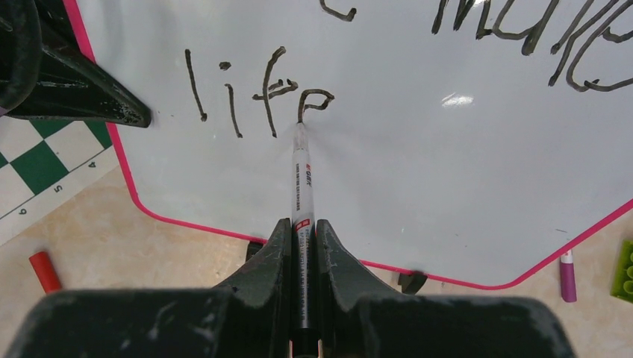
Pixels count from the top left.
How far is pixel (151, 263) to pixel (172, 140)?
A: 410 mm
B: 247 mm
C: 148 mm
C: 148 mm

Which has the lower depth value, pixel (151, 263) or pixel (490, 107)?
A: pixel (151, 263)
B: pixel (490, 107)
B: pixel (490, 107)

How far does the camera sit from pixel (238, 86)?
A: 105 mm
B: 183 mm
B: 183 mm

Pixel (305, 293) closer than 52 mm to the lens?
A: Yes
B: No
B: No

